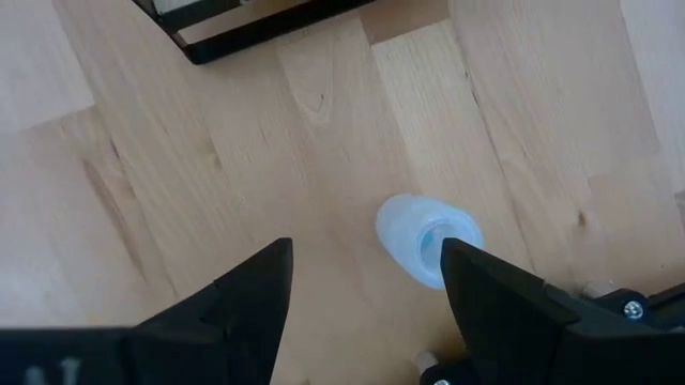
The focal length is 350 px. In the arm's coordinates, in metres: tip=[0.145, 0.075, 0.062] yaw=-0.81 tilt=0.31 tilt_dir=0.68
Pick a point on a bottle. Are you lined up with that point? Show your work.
Bottle: pixel (408, 228)
Where the gripper would land: (358, 217)
Error right in the picture ≈ 0.017 m
Error up in the picture ≈ 0.002 m
Picture right, in the arm's axes = (cos(yaw), sin(yaw)) = (cos(-0.81), sin(-0.81)) = (0.689, -0.724)
Picture up, in the arm's axes = (-sin(yaw), cos(yaw)) = (0.724, 0.689)
Move = error right × picture right + error up × picture up = 0.017 × (0.689, -0.724) + 0.002 × (0.724, 0.689) = (0.013, -0.011) m
Goal = tip + move = (0.145, 0.075) + (0.013, -0.011) = (0.158, 0.064) m
Length of the move = √(0.013² + (-0.011)²) = 0.017 m
Lined up (within 0.02 m)? 0.017 < 0.02, so yes
